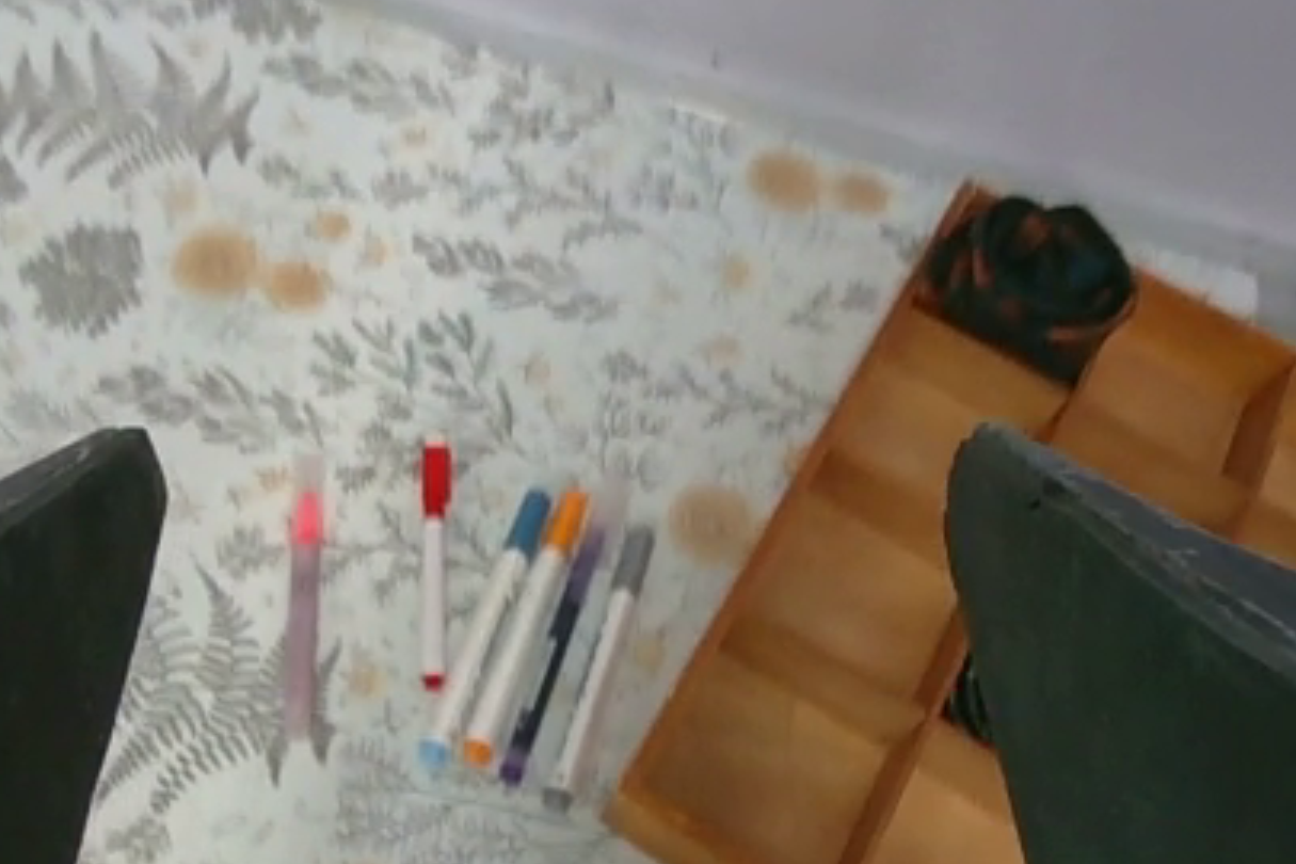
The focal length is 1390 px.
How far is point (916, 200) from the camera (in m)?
0.72
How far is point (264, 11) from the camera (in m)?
0.75
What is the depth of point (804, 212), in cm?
71.3
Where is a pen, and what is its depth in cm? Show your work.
Location: (516, 648)
Edges: (474, 766), (576, 489)
Apparent size = sqrt((576 - 474)^2 + (766 - 489)^2) = 295 px
Physical size: about 12.2 cm
Distance from the camera = focal length * physical size / apparent size = 1390 * 12.2 / 295 = 57.5 cm
